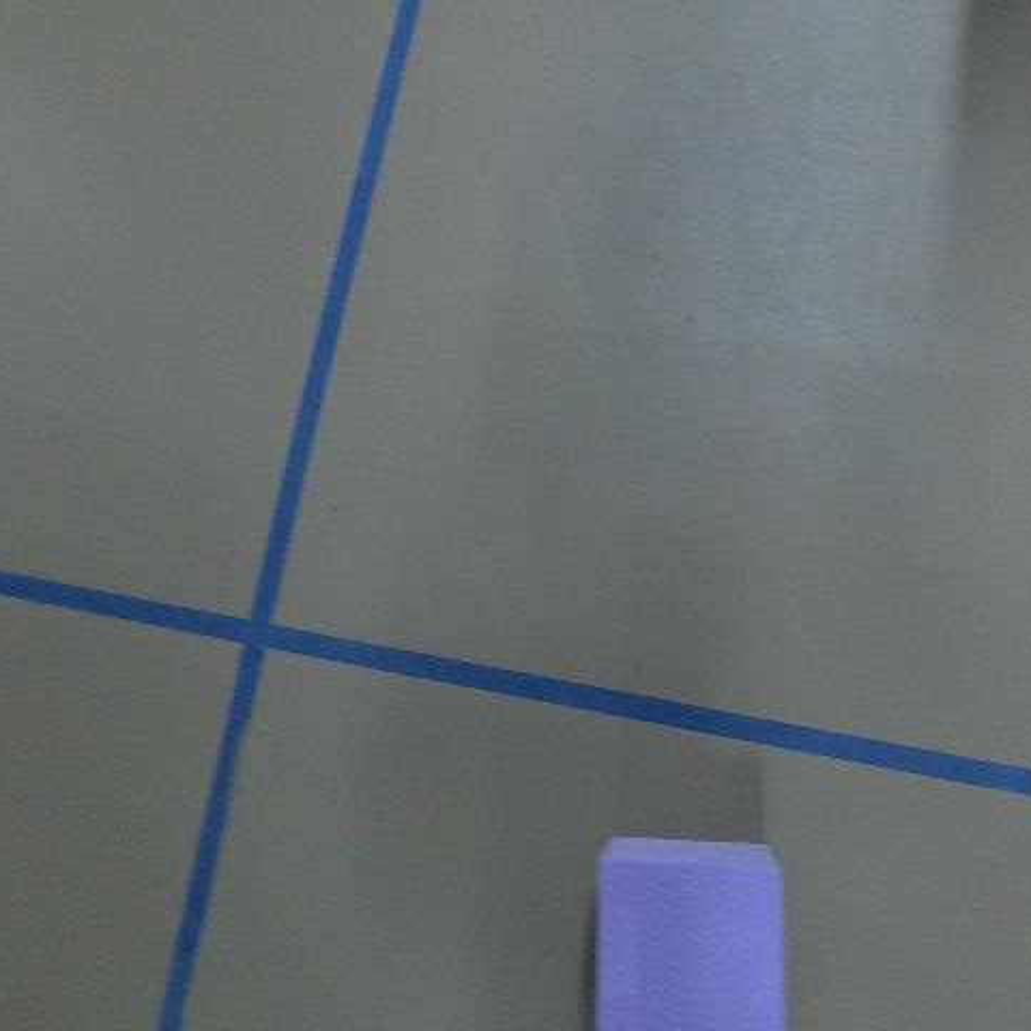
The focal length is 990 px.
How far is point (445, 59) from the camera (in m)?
0.463
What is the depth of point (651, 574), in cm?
41.5
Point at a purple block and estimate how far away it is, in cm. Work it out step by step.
Location: (690, 911)
Edges: (598, 934), (782, 934)
Span in the image = 782 - 598 = 184 px
Physical span ≈ 6.2 cm
Depth = focal length * physical span / span in the image = 990 * 6.2 / 184 = 33.4 cm
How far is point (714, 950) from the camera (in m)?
0.329
